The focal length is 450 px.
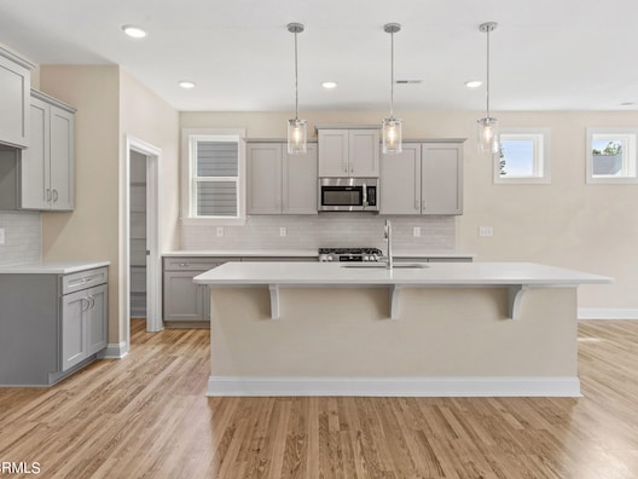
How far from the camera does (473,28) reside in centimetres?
335

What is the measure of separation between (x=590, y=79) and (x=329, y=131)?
2790 millimetres

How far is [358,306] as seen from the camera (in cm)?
325

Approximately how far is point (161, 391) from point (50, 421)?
0.73 m

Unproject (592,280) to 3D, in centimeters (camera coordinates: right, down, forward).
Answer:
(173, 26, 284)

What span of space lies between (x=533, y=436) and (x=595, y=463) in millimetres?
344

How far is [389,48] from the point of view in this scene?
3.75m

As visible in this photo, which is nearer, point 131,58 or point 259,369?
point 259,369

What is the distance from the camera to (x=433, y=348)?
3270 mm

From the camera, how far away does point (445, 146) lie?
5.44 m

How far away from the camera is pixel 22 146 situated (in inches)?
131

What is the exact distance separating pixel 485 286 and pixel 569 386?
3.08 feet

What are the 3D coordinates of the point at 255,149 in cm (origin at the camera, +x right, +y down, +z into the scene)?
(-78, -110, 548)

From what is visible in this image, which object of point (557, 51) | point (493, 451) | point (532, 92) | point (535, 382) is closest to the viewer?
point (493, 451)

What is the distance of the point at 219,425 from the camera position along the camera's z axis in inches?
109

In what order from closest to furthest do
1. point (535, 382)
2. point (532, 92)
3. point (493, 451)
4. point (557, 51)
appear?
point (493, 451) → point (535, 382) → point (557, 51) → point (532, 92)

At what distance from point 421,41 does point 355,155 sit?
76.4 inches

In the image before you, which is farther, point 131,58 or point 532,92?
point 532,92

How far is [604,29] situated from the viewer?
3387 millimetres

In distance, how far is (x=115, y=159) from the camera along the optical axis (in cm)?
409

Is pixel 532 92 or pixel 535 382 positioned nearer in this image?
pixel 535 382

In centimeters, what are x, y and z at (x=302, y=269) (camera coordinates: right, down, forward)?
(-12, 21, 323)

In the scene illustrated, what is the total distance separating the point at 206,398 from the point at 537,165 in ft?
16.4
